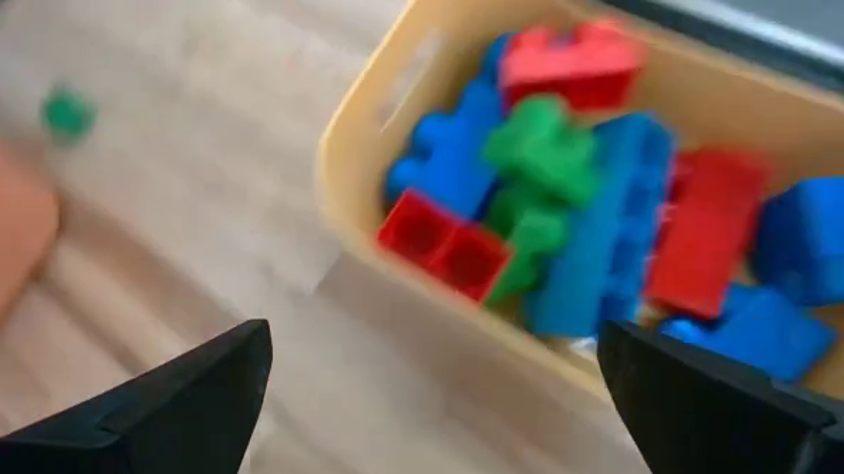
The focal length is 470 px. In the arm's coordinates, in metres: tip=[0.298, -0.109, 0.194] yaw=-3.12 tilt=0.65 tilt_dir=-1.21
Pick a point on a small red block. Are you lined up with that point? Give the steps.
Small red block: pixel (721, 176)
Where the gripper would land if it went straight down: (487, 361)
Offset right in the image ≈ 0.137 m
Offset up in the image ≈ 0.101 m
Image right, in the arm's axes = (cos(yaw), sin(yaw)) = (cos(-3.12), sin(-3.12)) = (-1.000, -0.022)
Image up, in the arm's axes = (-sin(yaw), cos(yaw)) = (0.022, -1.000)
Move = offset right × image right + offset up × image up = 0.137 × (-1.000, -0.022) + 0.101 × (0.022, -1.000) = (-0.135, -0.104) m
Goal = tip + move = (0.298, -0.109) + (-0.135, -0.104) = (0.163, -0.213) m
Length of the move = √((-0.135)² + (-0.104)²) = 0.170 m
Lined up (within 0.02 m)? 0.170 ≥ 0.02, so no
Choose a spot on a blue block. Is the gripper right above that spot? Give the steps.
Blue block: pixel (589, 293)
Where the gripper would land if it went straight down: (487, 361)
Offset right in the image ≈ 0.056 m
Offset up in the image ≈ 0.033 m
Image right, in the arm's axes = (cos(yaw), sin(yaw)) = (cos(-3.12), sin(-3.12)) = (-1.000, -0.022)
Image up, in the arm's axes = (-sin(yaw), cos(yaw)) = (0.022, -1.000)
Move = offset right × image right + offset up × image up = 0.056 × (-1.000, -0.022) + 0.033 × (0.022, -1.000) = (-0.055, -0.034) m
Goal = tip + move = (0.298, -0.109) + (-0.055, -0.034) = (0.243, -0.143) m
Length of the move = √((-0.055)² + (-0.034)²) = 0.065 m
Lined up (within 0.02 m)? 0.065 ≥ 0.02, so no
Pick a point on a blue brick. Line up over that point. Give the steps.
Blue brick: pixel (766, 336)
Where the gripper would land if it went straight down: (487, 361)
Offset right in the image ≈ 0.144 m
Offset up in the image ≈ 0.011 m
Image right, in the arm's axes = (cos(yaw), sin(yaw)) = (cos(-3.12), sin(-3.12)) = (-1.000, -0.022)
Image up, in the arm's axes = (-sin(yaw), cos(yaw)) = (0.022, -1.000)
Move = offset right × image right + offset up × image up = 0.144 × (-1.000, -0.022) + 0.011 × (0.022, -1.000) = (-0.144, -0.014) m
Goal = tip + move = (0.298, -0.109) + (-0.144, -0.014) = (0.154, -0.123) m
Length of the move = √((-0.144)² + (-0.014)²) = 0.145 m
Lined up already (within 0.02 m)? 0.145 ≥ 0.02, so no
